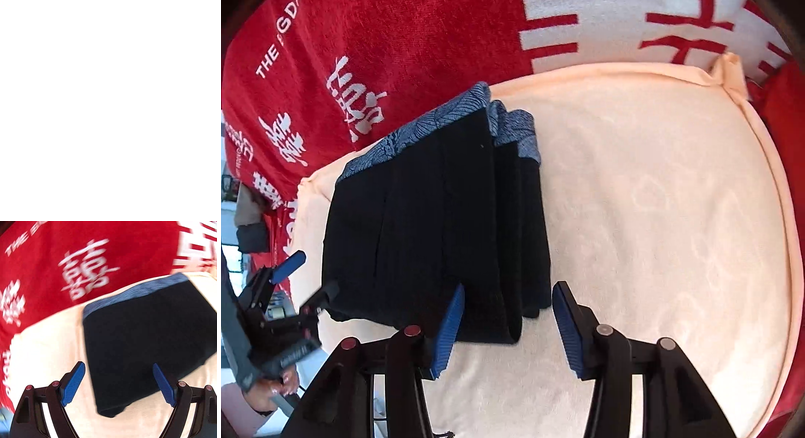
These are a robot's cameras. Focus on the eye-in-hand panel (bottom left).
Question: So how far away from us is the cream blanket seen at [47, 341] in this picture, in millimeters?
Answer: 337 millimeters or so.

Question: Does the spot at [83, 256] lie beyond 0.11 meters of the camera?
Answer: yes

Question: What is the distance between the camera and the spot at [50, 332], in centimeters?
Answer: Close to 34.6 centimeters.

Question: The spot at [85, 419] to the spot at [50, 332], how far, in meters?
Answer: Estimated: 0.343 meters.

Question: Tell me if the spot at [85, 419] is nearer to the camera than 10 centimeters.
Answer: no

